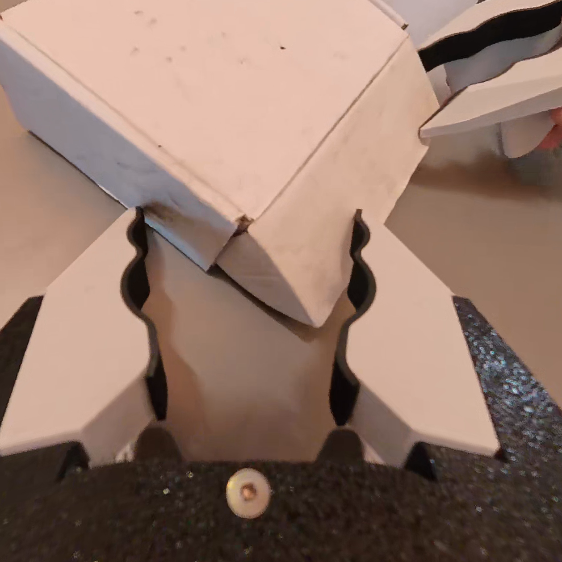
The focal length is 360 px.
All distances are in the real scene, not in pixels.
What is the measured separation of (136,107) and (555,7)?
8.67 inches

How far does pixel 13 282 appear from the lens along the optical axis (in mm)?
128

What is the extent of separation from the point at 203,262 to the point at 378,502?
113 millimetres

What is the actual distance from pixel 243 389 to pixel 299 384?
2.5cm

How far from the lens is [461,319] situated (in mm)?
89

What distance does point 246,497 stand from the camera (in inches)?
2.21

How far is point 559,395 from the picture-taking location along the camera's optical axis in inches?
8.59

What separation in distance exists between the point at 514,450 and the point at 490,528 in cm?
1.4

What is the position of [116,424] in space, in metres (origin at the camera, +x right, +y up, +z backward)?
(-0.031, -0.025, -0.066)

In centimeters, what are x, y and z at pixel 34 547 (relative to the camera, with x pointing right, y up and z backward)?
(-3.1, -3.3, -4.6)

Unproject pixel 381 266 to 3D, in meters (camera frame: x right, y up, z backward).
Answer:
(0.027, 0.005, -0.103)

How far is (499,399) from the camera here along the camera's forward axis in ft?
0.240

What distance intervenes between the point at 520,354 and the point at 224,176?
7.64 inches

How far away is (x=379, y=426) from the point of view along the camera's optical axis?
7.2 centimetres

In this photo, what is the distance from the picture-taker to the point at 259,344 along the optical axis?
15.9 centimetres

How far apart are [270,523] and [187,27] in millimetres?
154

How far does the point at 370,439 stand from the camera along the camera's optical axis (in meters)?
0.075

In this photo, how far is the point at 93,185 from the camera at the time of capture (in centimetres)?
14.9
